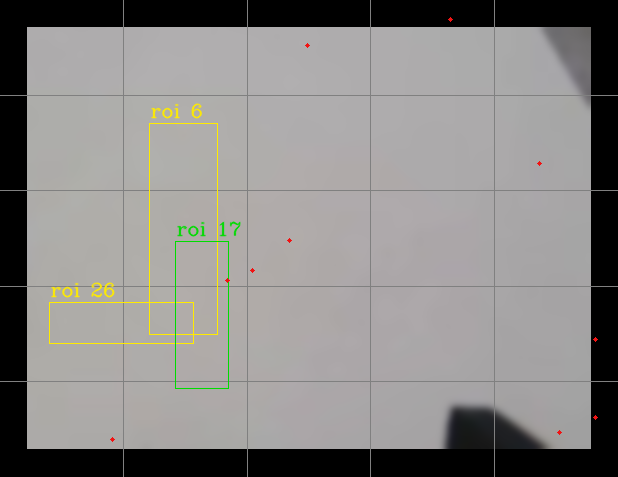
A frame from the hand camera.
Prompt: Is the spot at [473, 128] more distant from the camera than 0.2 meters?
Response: Yes.

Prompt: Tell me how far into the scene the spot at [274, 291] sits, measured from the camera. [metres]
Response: 0.390

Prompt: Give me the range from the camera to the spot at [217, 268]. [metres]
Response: 0.394

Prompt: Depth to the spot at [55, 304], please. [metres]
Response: 0.375

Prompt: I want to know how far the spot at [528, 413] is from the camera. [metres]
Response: 0.367

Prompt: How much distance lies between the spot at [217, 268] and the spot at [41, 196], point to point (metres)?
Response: 0.087

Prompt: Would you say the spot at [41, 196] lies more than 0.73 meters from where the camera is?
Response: No.

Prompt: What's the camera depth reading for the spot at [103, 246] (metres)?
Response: 0.395

